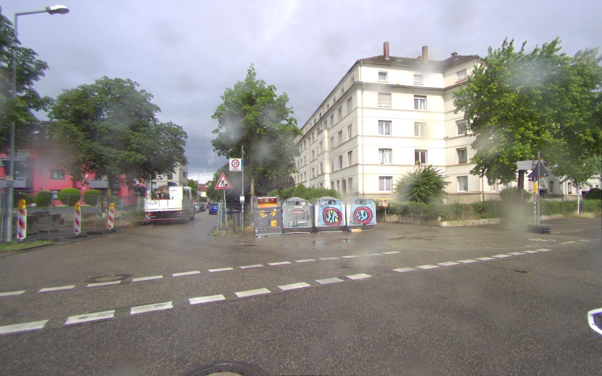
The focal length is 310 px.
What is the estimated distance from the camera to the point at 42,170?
43.2 m

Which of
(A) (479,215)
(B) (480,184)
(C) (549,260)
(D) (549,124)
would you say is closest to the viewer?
(C) (549,260)

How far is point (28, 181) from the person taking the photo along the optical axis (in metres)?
43.1

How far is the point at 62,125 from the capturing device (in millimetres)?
18634

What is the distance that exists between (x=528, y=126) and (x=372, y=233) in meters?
11.0

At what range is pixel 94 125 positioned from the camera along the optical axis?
20.0 m

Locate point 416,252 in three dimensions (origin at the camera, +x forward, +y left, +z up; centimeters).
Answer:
(847, -312, -164)

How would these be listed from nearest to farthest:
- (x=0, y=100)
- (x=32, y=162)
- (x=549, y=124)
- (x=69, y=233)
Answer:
(x=0, y=100)
(x=69, y=233)
(x=549, y=124)
(x=32, y=162)

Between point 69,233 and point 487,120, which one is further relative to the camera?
point 487,120

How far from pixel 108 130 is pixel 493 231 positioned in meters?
24.4

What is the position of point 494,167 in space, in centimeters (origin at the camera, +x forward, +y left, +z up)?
(1965, -1216, 137)

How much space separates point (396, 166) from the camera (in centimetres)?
3442

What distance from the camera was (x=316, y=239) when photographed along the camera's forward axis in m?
14.3

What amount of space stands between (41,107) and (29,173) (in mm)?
41336

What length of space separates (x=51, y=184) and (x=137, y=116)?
29968 millimetres

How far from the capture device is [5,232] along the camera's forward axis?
11.2 m

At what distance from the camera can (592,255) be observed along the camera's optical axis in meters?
7.64

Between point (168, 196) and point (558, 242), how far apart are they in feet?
78.7

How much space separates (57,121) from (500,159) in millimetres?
29097

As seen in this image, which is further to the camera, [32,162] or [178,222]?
[32,162]

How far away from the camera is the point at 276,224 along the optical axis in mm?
13810

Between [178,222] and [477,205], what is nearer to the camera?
[477,205]

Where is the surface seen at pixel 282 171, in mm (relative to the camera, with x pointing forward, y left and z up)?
(16950, 1172, 988)
